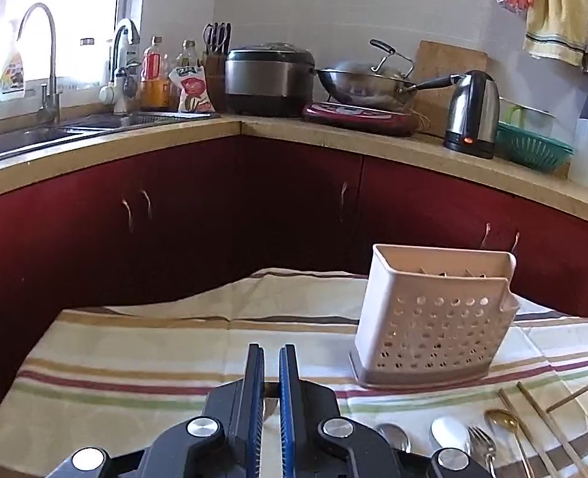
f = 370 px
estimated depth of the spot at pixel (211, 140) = 86.3 centimetres
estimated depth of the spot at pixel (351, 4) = 121.6 centimetres
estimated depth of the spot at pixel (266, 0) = 135.8 centimetres
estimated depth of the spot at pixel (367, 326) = 36.3 centimetres
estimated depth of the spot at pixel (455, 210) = 77.4 centimetres
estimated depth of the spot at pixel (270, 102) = 104.6 centimetres
